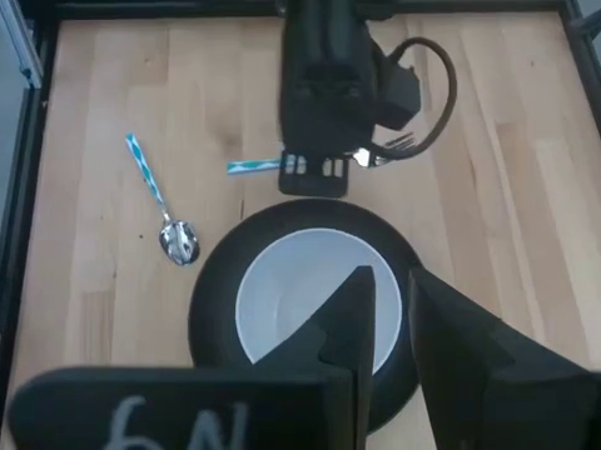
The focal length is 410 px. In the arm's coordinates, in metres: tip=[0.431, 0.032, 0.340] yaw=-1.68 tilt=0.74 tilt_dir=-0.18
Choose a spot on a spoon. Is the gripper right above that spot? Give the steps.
Spoon: at (178, 235)
Going straight down, the gripper lands at: (346, 361)
Gap right in the picture ≈ -0.192 m
Gap up in the picture ≈ 0.133 m
Picture right, in the arm's axes = (cos(yaw), sin(yaw)) = (cos(-1.68), sin(-1.68)) = (-0.109, -0.994)
Picture up, in the arm's axes = (-sin(yaw), cos(yaw)) = (0.994, -0.109)
Move = gap right * picture right + gap up * picture up = -0.192 * (-0.109, -0.994) + 0.133 * (0.994, -0.109) = (0.153, 0.176) m
New position = tip + move = (0.431, 0.032) + (0.153, 0.176) = (0.584, 0.208) m
Length of the move = sqrt(0.153^2 + 0.176^2) = 0.233 m
Lined up (within 0.02 m)? 0.233 >= 0.02, so no
